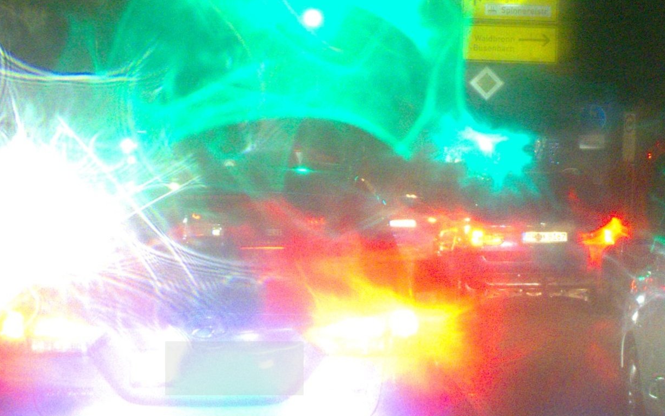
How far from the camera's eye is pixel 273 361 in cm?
616

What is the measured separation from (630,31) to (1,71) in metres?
24.1

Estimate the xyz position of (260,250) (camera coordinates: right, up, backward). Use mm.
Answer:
(-237, -139, -6128)

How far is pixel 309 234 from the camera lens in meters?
6.27

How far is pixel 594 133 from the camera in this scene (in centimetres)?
3949

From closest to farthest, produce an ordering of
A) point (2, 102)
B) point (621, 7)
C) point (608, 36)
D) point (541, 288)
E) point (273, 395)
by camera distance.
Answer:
1. point (273, 395)
2. point (2, 102)
3. point (541, 288)
4. point (608, 36)
5. point (621, 7)

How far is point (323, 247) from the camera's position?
6147 millimetres

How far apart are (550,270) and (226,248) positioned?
49.8 ft

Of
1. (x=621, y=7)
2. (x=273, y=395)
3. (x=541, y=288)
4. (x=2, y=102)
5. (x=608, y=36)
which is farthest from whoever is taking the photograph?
(x=621, y=7)

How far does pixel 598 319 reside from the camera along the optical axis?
21.1 metres

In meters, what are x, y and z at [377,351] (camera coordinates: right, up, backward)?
(0.15, -0.48, -6.23)

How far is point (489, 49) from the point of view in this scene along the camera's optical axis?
43283 millimetres

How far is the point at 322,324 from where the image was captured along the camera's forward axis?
6.16m

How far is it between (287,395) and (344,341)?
259 millimetres

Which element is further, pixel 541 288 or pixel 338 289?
pixel 541 288

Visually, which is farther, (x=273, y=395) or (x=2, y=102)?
(x=2, y=102)

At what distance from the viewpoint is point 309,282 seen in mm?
6196

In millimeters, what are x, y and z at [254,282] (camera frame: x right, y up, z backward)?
(-255, -244, -6137)

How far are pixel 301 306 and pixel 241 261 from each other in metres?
0.25

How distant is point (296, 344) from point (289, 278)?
22 centimetres

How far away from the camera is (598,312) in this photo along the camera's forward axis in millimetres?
21109

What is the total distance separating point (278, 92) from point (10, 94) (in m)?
11.4
